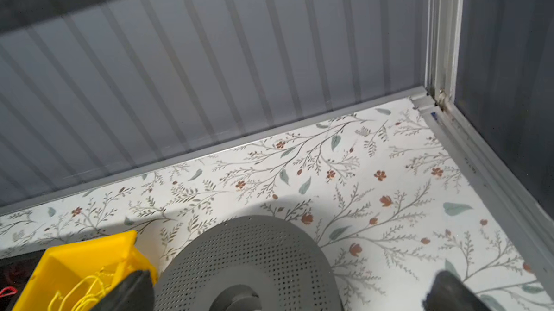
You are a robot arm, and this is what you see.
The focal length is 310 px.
### What advance is still needed to bring the fingertips level with the glossy yellow bin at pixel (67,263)?
A: 383 millimeters
B: 705 millimeters
C: 208 millimeters
D: 1297 millimeters
C

### What advance is still needed to bring the fingertips level with the grey spool?
A: 161 millimeters
B: 340 millimeters
A

### In which direction and by how much should the end effector translate sideways to align with the grey spool?
A: 37 millimeters to the left
B: 37 millimeters to the right
A

### Looking at the image, how far left or right of the fingertips is the glossy yellow bin?
A: 275 millimeters to the right
B: 275 millimeters to the left
B

